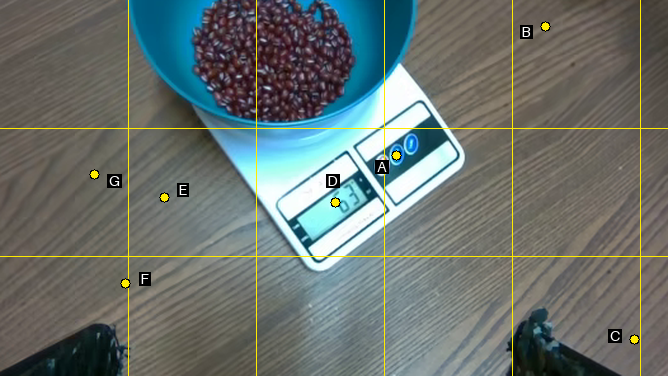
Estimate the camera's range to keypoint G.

The z-distance from the camera to keypoint G is 307 millimetres.

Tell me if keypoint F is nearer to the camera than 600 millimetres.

yes

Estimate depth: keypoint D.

Looking through the camera, keypoint D is about 305 millimetres away.

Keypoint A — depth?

Keypoint A appears at a camera distance of 317 millimetres.

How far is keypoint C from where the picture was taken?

The camera's distance to keypoint C comes out to 328 millimetres.

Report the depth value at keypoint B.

The picture puts keypoint B at a depth of 380 millimetres.

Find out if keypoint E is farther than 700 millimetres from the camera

no

